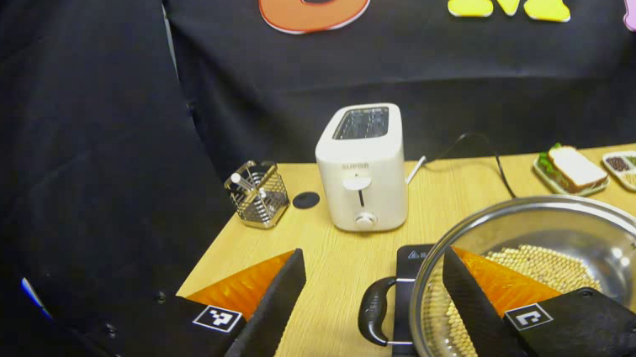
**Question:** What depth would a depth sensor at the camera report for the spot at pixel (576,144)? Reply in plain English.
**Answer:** Depth: 19.5 inches.

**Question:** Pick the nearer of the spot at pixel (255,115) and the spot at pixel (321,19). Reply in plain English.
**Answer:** Looks like the spot at pixel (321,19).

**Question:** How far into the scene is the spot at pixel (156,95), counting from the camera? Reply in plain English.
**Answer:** About 22.7 inches.

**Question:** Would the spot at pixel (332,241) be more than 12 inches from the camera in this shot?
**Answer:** yep

